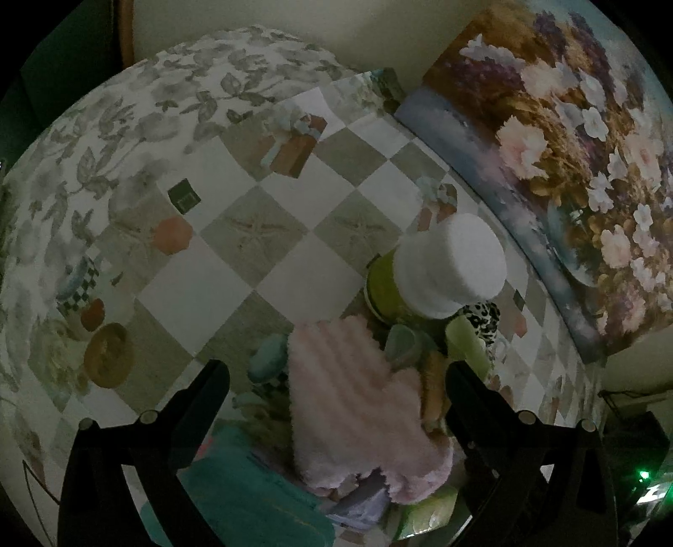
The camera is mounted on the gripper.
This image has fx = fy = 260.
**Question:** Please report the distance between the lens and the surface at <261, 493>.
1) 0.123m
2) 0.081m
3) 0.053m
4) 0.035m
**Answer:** 2

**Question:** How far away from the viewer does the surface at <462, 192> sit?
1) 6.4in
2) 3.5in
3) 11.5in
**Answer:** 3

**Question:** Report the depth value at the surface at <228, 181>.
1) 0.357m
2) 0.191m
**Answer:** 2

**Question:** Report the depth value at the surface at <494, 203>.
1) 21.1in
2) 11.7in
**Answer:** 2

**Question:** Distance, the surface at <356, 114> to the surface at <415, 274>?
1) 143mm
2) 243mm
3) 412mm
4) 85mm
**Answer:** 2

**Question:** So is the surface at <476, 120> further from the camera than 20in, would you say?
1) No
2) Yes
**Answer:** 1

